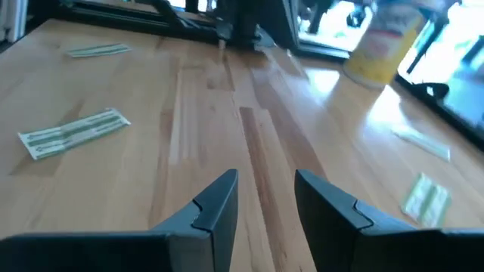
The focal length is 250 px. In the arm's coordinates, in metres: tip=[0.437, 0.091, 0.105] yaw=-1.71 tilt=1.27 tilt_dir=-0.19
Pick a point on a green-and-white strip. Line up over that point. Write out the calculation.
Green-and-white strip: pixel (48, 142)
Going straight down, the gripper lands: below the image
Gap right in the image ≈ -0.187 m
Gap up in the image ≈ 0.104 m
Image right, in the arm's axes = (cos(yaw), sin(yaw)) = (cos(-1.71), sin(-1.71)) = (-0.139, -0.990)
Image up, in the arm's axes = (-sin(yaw), cos(yaw)) = (0.990, -0.139)
Move = gap right × image right + gap up × image up = -0.187 × (-0.139, -0.990) + 0.104 × (0.990, -0.139) = (0.129, 0.171) m
New position = tip + move = (0.437, 0.091) + (0.129, 0.171) = (0.566, 0.262) m
Distance to move = √(0.129² + 0.171²) = 0.214 m
Lined up before moving (within 0.02 m)? 0.214 ≥ 0.02, so no
